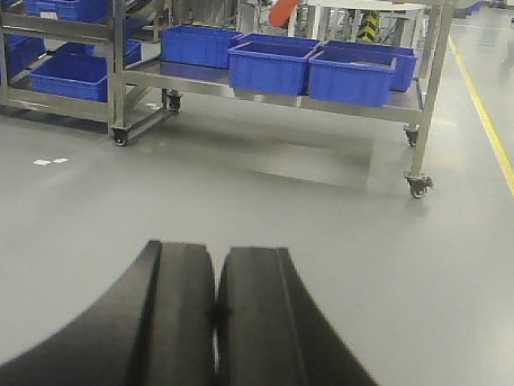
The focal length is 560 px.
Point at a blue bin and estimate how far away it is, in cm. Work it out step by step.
Pixel: (261, 68)
Opposite edges: (230, 65), (307, 72)
Apparent span = √((307 - 230)² + (72 - 65)²) = 77 px
Real span ≈ 32.8 cm
Depth = focal length · real span / apparent span = 560 · 32.8 / 77 = 238.5 cm
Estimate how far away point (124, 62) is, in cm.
262.9
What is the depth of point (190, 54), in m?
2.838
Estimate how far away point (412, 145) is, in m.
2.988
